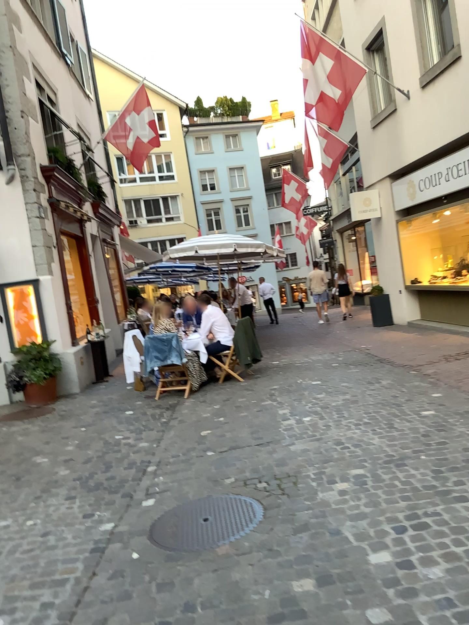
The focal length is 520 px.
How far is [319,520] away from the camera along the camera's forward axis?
2990mm

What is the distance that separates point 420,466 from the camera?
352 cm

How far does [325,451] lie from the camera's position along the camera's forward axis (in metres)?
4.06

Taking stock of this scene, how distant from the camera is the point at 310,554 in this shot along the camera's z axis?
2650mm

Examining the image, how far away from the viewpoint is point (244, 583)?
8.18 ft

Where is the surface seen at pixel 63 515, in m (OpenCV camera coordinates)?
(-1.17, 1.45, 3.59)

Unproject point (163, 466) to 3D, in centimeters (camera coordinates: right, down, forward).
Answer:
(-59, 135, 438)

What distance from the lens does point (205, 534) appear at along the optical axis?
3.05 m

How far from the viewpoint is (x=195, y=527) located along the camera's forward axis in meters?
3.15

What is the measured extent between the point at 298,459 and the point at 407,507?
1.17 metres

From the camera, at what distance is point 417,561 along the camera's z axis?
244 centimetres

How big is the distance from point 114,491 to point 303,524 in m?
1.63

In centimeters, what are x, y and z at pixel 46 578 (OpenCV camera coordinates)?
(-101, 148, 281)

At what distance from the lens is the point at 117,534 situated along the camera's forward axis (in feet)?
10.6
